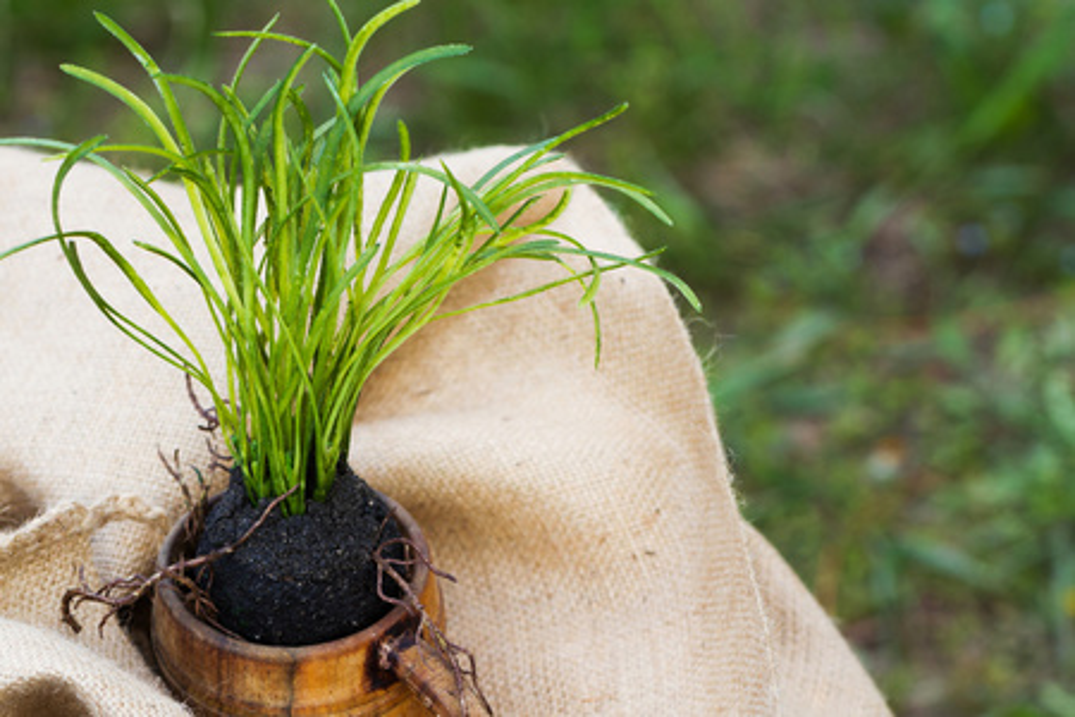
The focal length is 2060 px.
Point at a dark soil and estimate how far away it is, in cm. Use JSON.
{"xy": [299, 565], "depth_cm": 57.5}
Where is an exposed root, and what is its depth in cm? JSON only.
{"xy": [146, 584], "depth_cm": 57.7}
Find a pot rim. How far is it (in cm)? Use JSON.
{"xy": [297, 651], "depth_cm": 56.3}
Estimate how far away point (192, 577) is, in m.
0.593
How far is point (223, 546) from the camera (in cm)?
58.3
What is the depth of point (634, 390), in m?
0.731
